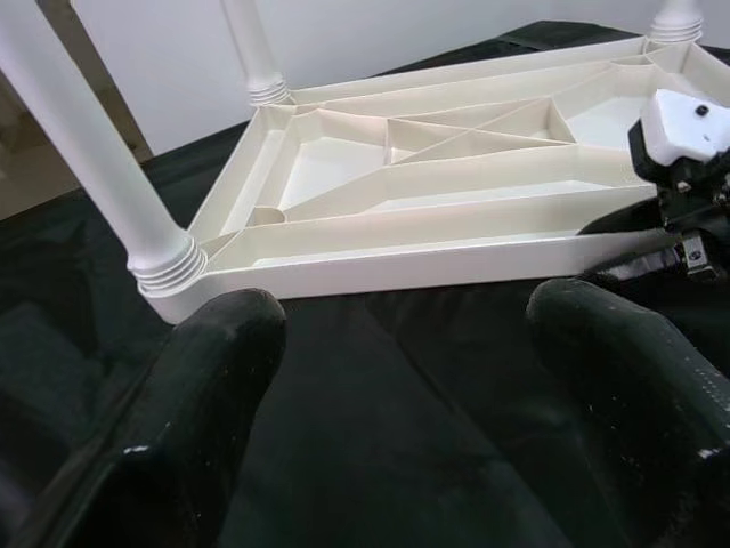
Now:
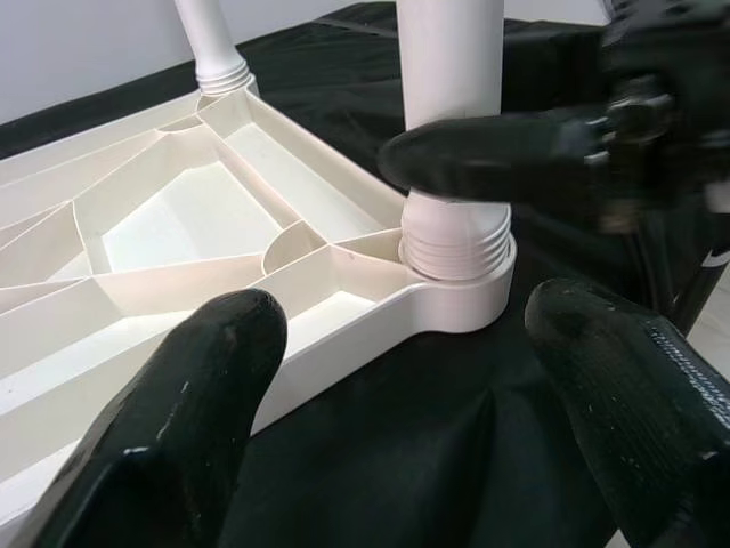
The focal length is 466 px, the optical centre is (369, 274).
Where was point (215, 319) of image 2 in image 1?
on the gripper
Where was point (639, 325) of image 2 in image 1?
on the gripper
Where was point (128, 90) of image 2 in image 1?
hidden
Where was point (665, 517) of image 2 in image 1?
on the gripper
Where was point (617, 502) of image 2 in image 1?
on the gripper
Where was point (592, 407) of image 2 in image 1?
on the gripper
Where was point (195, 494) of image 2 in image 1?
on the gripper
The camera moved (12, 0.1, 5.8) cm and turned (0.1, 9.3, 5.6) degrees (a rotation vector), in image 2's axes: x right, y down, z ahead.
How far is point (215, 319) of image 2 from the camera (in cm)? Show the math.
Same point in image 1: it moves with the camera, so can't triangulate
Depth ≈ 7.8 cm
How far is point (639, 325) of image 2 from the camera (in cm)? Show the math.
Same point in image 1: it moves with the camera, so can't triangulate
Depth ≈ 6.8 cm
